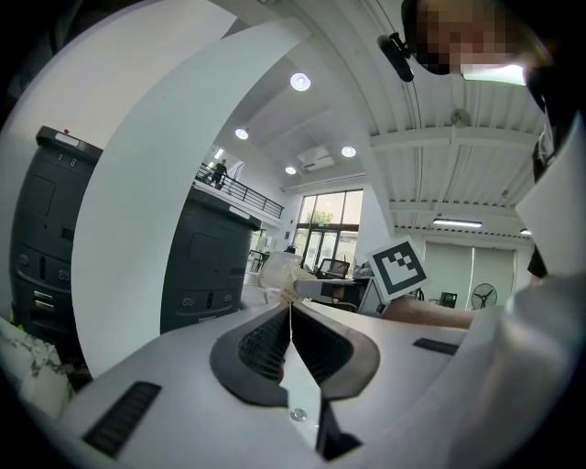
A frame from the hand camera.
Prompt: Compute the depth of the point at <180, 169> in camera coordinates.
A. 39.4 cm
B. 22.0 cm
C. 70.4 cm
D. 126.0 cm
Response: B.

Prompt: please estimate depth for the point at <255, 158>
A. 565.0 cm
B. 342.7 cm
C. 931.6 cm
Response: A.

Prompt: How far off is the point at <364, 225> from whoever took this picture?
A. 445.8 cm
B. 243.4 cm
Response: A.

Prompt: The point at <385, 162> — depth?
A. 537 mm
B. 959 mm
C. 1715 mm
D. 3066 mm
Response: C.

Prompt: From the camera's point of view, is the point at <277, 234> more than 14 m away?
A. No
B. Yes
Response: A.

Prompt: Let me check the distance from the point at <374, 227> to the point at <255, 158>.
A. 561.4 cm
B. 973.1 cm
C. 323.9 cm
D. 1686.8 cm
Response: A.

